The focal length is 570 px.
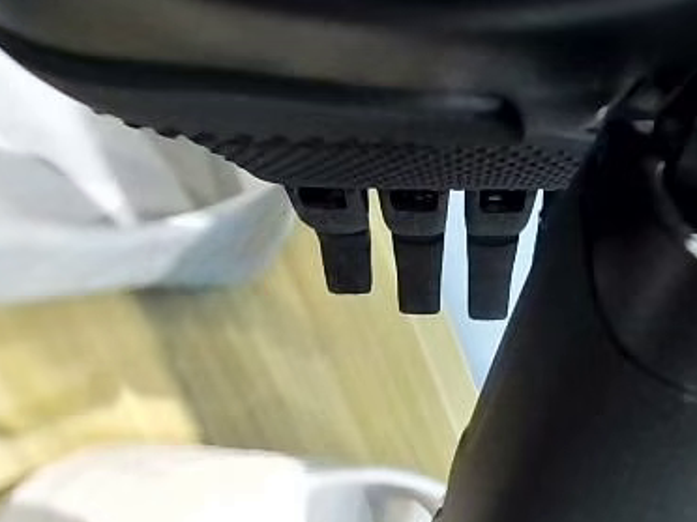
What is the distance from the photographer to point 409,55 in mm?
48

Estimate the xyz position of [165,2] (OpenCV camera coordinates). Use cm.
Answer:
(-1.4, -2.0, 5.0)

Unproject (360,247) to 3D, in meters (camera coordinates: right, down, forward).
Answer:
(0.004, -0.003, 0.158)

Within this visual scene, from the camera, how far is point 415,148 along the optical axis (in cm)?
7.6

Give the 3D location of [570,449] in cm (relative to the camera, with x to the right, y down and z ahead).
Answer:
(2.2, 1.9, 5.4)

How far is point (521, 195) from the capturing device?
0.127 meters

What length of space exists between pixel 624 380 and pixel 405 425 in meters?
0.303

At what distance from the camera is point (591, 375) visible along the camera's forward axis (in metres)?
0.050

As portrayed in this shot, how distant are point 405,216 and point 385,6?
9.9 centimetres

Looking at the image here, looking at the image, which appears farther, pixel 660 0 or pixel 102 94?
pixel 102 94

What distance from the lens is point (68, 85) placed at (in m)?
0.063

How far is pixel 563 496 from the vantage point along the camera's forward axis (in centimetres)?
5.7

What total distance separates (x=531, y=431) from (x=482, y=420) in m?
0.013

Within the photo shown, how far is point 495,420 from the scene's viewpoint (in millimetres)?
66

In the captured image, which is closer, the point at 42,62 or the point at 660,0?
the point at 660,0

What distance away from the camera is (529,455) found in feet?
0.195

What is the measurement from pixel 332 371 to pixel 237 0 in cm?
28.2

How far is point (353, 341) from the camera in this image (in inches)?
12.71

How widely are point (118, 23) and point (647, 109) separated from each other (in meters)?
0.046

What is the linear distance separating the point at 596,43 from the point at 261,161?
0.176ft
